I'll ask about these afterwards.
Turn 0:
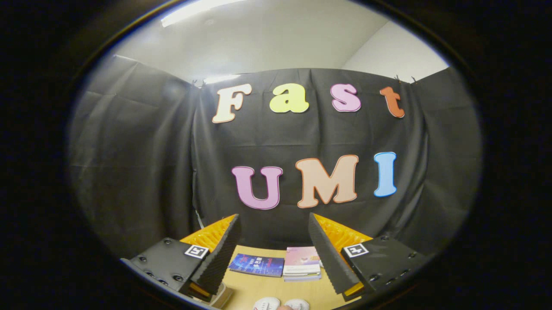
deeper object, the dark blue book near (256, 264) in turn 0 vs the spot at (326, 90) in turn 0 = the spot at (326, 90) in turn 0
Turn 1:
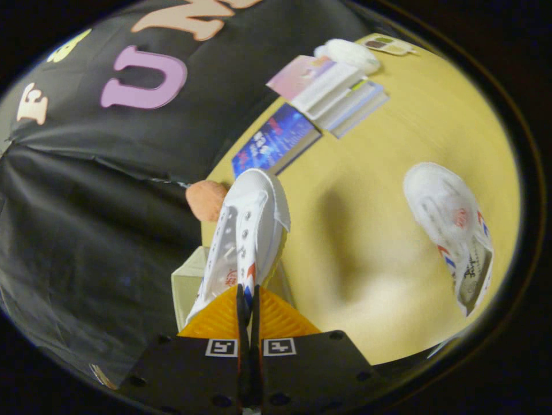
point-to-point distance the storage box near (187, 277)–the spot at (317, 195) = 342 millimeters
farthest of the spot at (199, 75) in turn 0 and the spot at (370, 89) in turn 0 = the spot at (199, 75) in turn 0
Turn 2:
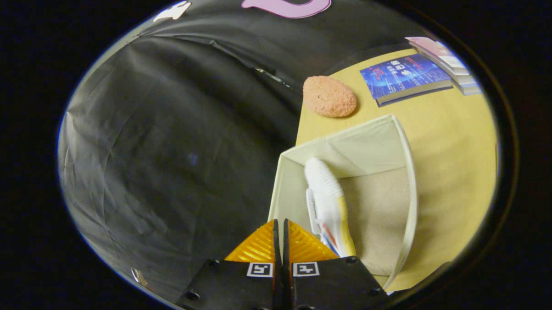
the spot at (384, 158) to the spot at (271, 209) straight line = 197 millimeters
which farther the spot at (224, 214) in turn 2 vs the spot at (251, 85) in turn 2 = the spot at (251, 85) in turn 2
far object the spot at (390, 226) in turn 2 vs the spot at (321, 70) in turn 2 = the spot at (321, 70) in turn 2
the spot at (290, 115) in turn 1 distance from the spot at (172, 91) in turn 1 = 429 millimeters
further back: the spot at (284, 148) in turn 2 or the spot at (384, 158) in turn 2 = the spot at (284, 148) in turn 2
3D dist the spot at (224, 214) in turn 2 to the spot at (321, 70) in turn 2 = 807 millimeters
